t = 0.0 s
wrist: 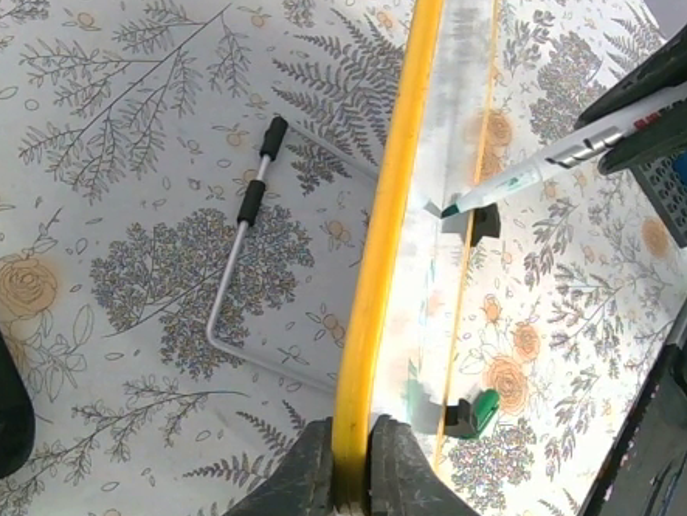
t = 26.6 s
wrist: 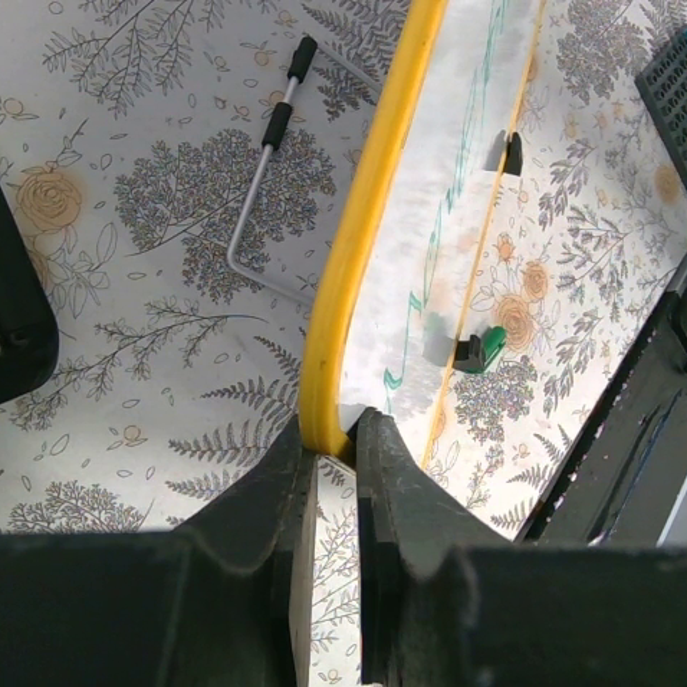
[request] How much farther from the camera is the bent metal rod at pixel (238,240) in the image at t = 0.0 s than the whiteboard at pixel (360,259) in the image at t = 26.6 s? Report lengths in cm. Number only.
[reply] 26.9
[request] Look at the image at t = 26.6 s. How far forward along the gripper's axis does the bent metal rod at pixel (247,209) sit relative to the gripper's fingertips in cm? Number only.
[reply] 19.5
